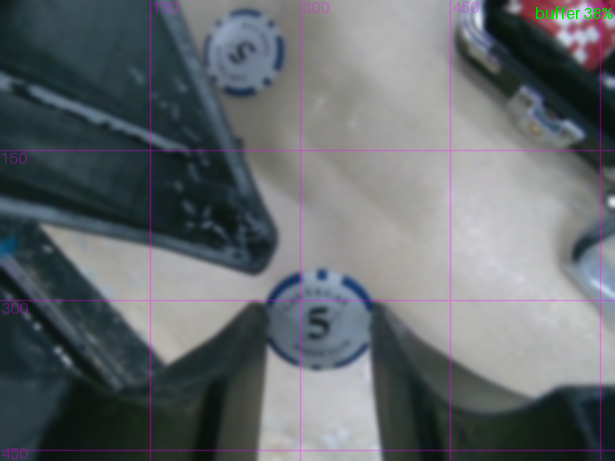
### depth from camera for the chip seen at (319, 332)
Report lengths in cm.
Approximately 15.2 cm.

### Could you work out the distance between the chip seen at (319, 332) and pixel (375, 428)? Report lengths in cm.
Approximately 8.9 cm.

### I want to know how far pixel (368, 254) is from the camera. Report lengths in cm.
Approximately 20.5 cm.

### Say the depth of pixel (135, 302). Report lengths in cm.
Approximately 23.4 cm.

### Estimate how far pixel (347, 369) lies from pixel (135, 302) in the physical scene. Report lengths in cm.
Approximately 11.7 cm.

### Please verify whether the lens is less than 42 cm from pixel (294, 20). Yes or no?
Yes.

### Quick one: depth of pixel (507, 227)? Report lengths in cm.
Approximately 19.1 cm.

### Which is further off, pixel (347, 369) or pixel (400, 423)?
Pixel (347, 369).

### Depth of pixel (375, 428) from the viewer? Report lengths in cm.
Approximately 20.9 cm.

